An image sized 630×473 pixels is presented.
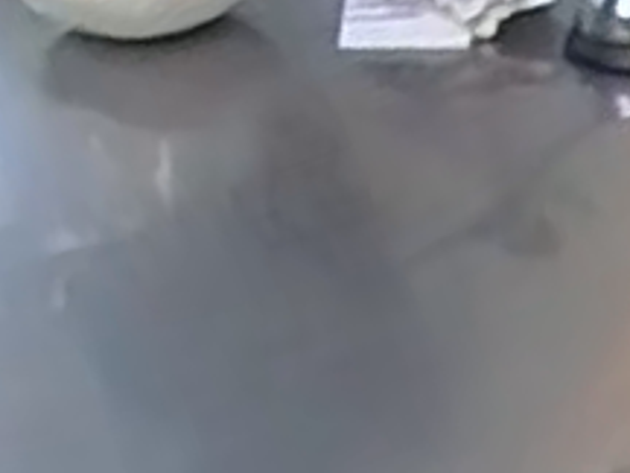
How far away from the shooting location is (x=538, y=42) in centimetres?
105.8

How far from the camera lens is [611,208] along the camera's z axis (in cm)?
123.7

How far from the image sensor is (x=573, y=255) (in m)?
1.292

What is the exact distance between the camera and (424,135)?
1202 millimetres

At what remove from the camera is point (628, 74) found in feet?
3.304

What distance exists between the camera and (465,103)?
113.1 cm

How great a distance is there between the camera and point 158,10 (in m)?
1.074

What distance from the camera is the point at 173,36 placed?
1.110 meters

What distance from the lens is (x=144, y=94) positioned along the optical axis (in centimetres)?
114.7

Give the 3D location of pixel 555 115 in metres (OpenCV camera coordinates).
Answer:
(0.157, -0.079, 1.146)
